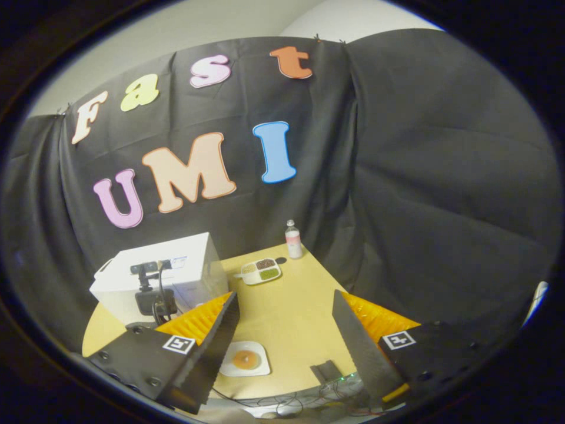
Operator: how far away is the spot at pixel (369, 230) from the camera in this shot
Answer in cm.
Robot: 87.2
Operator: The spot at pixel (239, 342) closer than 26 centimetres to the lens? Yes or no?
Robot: no
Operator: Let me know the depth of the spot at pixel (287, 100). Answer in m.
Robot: 0.715
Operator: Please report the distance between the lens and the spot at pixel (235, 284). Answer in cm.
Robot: 66.0
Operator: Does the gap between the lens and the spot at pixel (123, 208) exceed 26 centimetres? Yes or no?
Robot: yes
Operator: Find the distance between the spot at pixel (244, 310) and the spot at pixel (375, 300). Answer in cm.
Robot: 81.2
